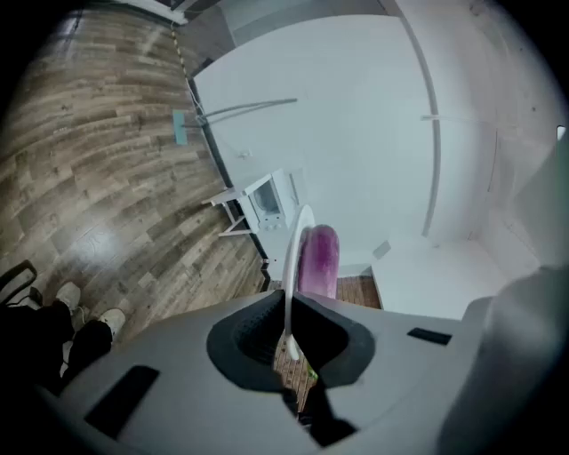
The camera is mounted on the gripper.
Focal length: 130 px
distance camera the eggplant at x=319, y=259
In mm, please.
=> approximately 124 millimeters
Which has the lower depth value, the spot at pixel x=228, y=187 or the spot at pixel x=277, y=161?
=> the spot at pixel x=277, y=161
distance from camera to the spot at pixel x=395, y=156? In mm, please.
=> approximately 839 millimeters
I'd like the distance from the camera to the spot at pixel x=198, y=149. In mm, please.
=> approximately 1005 millimeters
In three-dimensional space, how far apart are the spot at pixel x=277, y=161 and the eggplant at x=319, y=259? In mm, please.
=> approximately 1135 millimeters
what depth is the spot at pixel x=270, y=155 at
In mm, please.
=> approximately 1074 millimeters
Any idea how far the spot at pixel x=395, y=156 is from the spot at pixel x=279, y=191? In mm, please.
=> approximately 994 millimeters
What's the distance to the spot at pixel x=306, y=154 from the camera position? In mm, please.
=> approximately 1010 millimeters
